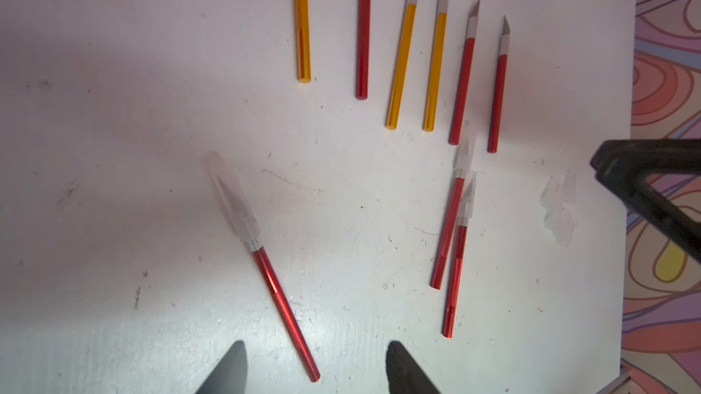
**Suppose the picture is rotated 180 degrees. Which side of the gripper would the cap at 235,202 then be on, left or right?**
Right.

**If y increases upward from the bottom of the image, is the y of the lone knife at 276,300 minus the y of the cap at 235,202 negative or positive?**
Negative.

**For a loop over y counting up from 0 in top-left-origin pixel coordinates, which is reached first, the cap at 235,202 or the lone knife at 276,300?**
The cap.

